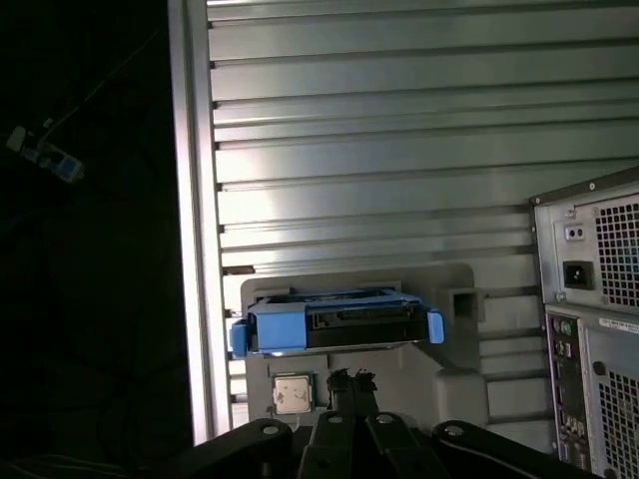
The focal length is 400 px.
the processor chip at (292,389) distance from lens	13.7 inches
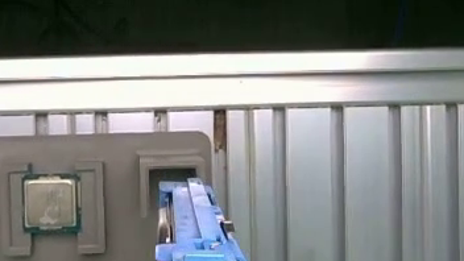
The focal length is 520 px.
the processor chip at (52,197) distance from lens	13.0 inches
